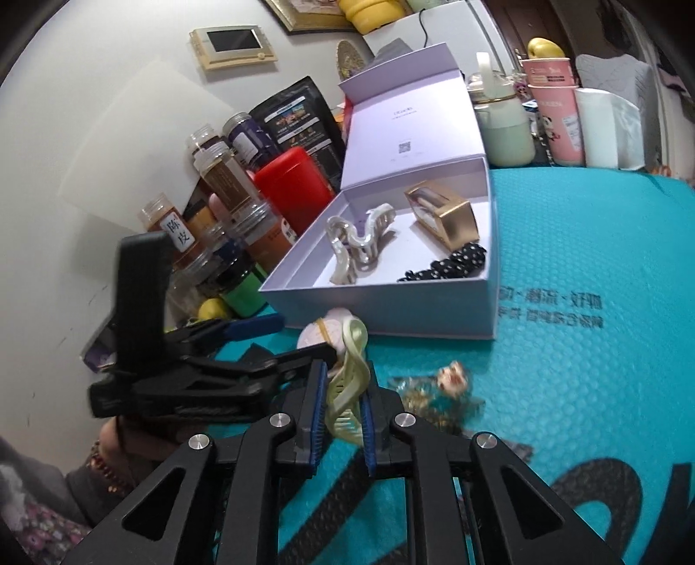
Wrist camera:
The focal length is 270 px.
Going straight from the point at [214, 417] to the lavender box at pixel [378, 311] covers 13.9 cm.
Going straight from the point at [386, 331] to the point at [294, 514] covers 16.4 cm.
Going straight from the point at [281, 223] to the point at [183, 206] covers 18.6 cm.
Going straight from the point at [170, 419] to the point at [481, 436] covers 16.4 cm.
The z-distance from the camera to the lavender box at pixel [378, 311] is 20.6 cm.
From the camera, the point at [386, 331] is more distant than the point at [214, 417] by 10.2 cm.
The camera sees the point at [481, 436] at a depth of 6.6 cm.
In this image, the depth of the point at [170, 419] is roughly 12.7 cm.
